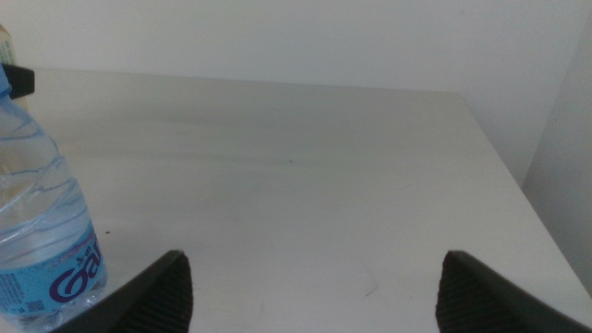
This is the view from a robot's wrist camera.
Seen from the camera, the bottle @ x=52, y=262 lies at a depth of 22.7 centimetres.
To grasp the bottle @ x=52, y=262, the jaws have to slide left.
